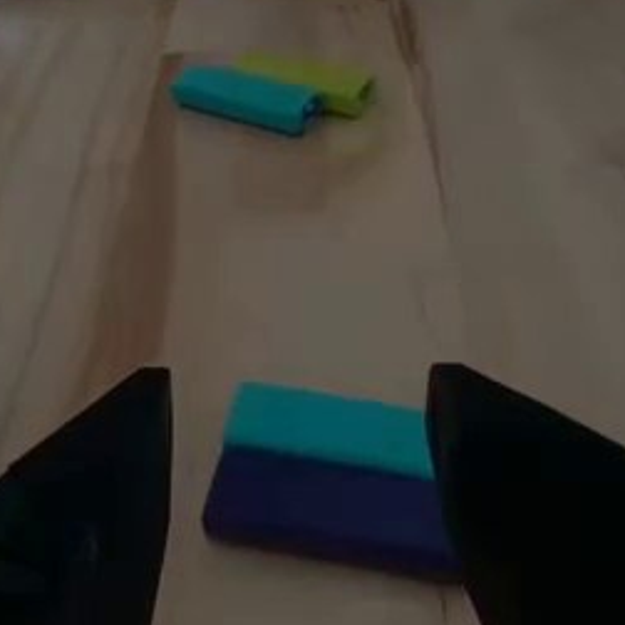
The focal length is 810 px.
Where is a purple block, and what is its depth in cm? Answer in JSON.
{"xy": [331, 512], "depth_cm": 22.5}
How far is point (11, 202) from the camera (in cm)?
37.6
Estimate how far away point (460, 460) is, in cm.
9.2
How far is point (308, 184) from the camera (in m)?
0.360
